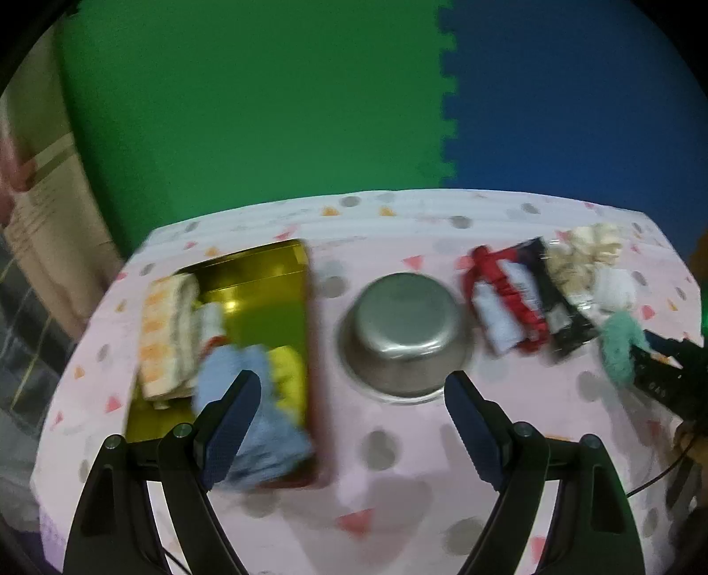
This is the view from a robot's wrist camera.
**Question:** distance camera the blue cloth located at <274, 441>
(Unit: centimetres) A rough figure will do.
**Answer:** 14 centimetres

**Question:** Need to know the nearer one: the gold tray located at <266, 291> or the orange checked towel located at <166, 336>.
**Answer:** The orange checked towel

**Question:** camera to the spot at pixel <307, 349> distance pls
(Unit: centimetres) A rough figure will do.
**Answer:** 19 centimetres

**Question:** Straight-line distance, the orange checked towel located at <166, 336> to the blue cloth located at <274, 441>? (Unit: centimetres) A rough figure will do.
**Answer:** 14 centimetres

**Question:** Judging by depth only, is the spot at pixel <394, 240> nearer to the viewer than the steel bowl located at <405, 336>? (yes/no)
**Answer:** No

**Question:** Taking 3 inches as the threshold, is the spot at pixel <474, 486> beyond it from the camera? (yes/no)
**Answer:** Yes

